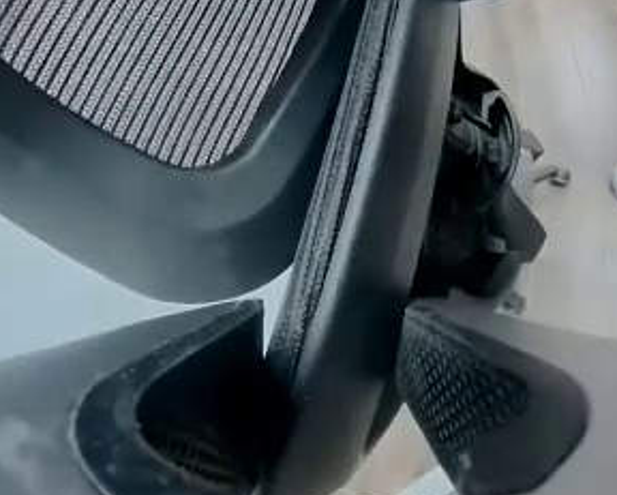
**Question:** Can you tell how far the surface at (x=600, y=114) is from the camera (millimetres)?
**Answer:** Its depth is about 690 millimetres.

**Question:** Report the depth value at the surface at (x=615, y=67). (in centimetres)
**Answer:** 63.4 centimetres, roughly.

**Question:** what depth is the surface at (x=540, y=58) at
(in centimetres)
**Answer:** The depth is 80.1 centimetres.

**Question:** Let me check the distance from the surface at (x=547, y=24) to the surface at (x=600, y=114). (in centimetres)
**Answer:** About 39.0 centimetres apart.

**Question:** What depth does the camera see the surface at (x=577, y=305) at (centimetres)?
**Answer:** 75.7 centimetres from the camera.

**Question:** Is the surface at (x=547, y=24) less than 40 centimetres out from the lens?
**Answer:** no

